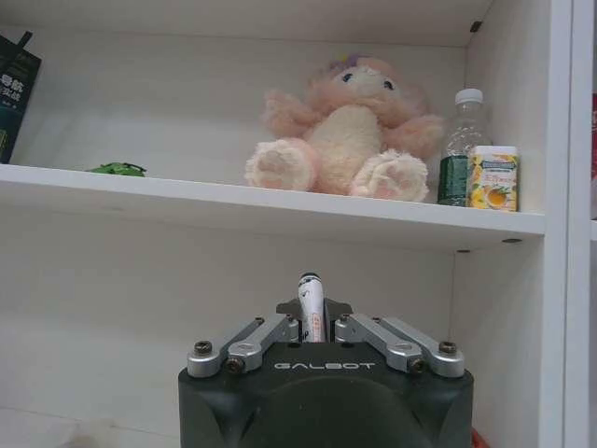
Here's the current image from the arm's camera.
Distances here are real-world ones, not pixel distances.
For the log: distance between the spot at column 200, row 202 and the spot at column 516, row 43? 16 inches
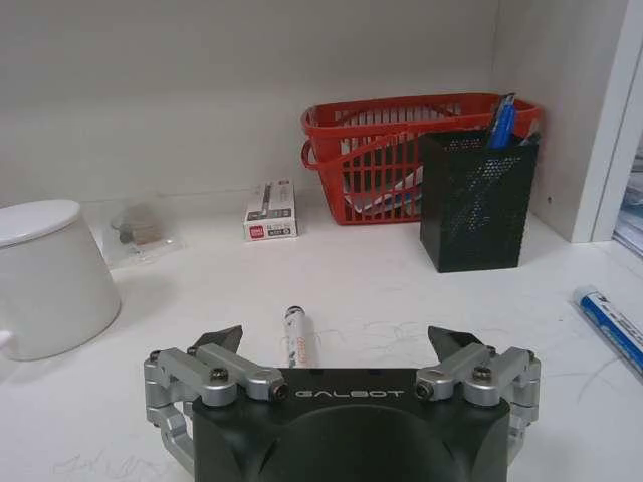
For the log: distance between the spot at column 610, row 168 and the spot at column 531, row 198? 4 inches
